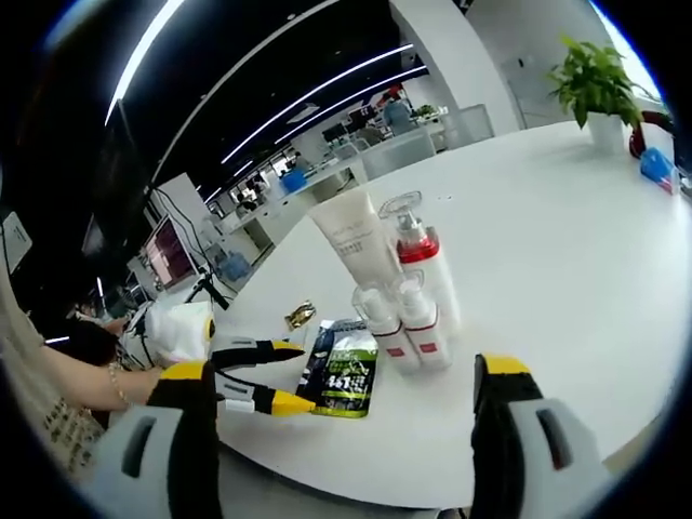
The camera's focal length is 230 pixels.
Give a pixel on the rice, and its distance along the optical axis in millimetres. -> not in the image
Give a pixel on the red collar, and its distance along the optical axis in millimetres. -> (x=420, y=249), 180 mm
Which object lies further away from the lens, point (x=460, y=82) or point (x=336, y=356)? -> point (x=460, y=82)
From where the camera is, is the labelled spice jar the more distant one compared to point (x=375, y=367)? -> not visible
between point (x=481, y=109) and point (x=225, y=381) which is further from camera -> point (x=481, y=109)
